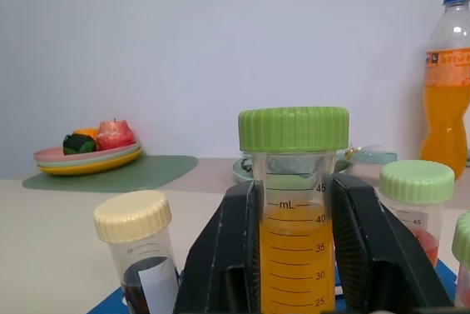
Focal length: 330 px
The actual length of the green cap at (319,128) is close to 3.3 centimeters.
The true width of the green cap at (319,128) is 1.2 centimeters.
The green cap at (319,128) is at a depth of 9.3 centimeters.
